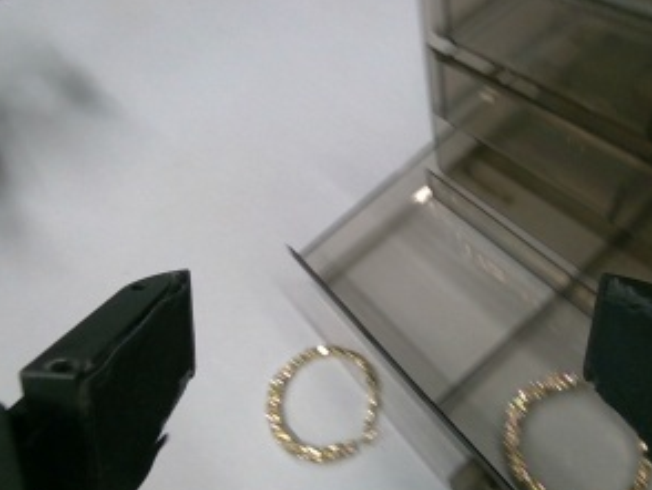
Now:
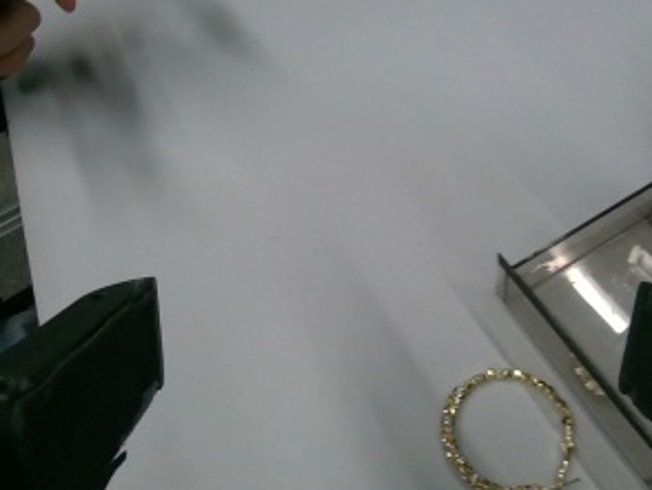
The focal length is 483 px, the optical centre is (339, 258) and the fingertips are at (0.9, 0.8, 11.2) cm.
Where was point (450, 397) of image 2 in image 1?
[277, 381]
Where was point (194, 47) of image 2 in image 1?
[55, 113]
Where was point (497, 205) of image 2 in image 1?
[312, 205]
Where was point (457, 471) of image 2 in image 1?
[284, 444]
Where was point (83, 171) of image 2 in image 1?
out of view
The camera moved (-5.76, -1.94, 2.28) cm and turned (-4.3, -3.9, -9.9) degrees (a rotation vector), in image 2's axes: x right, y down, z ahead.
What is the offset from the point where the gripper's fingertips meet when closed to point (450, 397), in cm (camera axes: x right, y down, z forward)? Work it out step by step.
Match in image 1: (277, 381)
Lens distortion: small
Corrected for the turn = (277, 381) rotated by (4.3, 3.9, 9.9) degrees = (294, 333)
Parallax in x = 294 - 450 = -156 px
Pixels from centre = 294 - 339 = -45 px
Depth = (focal length · move right - pixels from centre · move ahead) / parallax = (483 · (-5.76) - (-45) · 2.28) / (-156) = (-2782.08 - (-102.6)) / (-156) = -2679.48 / (-156) = 17.2 cm
Right of the camera = (x - centre x) · depth / focal length = (450 - 339) · 17.2 / 483 = 4.0 cm
Down from the camera = (y - centre y) · depth / focal length = (397 - 258) · 17.2 / 483 = 4.9 cm
From the fingertips = (right, down, depth) - fingertips = (4.0, 4.9, 17.2) - (0.9, 0.8, 11.2) = (3.1, 4.1, 6.0) cm
Would closing now pinch that exact spot? no
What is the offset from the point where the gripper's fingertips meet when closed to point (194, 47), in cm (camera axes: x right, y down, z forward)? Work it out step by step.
Match in image 1: (55, 113)
Lens distortion: small
Corrected for the turn = (55, 113) rotated by (4.3, 3.9, 9.9) degrees = (122, 34)
Parallax in x = 122 - 194 = -72 px
Pixels from centre = 122 - 339 = -217 px
Depth = (focal length · move right - pixels from centre · move ahead) / parallax = (483 · (-5.76) - (-217) · 2.28) / (-72) = (-2782.08 - (-494.76)) / (-72) = -2287.32 / (-72) = 31.8 cm
Right of the camera ≈ -9.6 cm
Down from the camera ≈ -14.0 cm
From the fingertips = (right, down, depth) - fingertips = (-9.6, -14.0, 31.8) - (0.9, 0.8, 11.2) = (-10.5, -14.8, 20.6) cm
Would closing now pinch that exact spot? no
